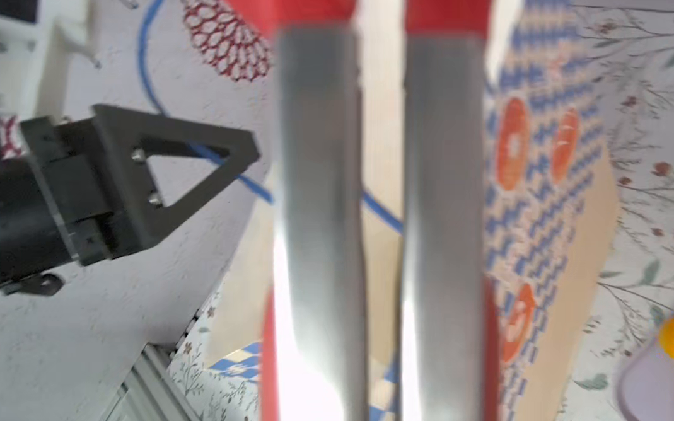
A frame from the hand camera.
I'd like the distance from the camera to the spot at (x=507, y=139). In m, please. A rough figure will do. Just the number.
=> 0.22
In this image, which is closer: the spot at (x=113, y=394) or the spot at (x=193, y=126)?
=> spot at (x=193, y=126)
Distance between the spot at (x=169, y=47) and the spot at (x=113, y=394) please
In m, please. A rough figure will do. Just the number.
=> 0.53
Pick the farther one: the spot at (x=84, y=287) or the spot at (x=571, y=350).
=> spot at (x=84, y=287)
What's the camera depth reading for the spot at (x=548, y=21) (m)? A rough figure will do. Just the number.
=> 0.23
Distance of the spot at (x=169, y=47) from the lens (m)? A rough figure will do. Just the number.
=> 0.64
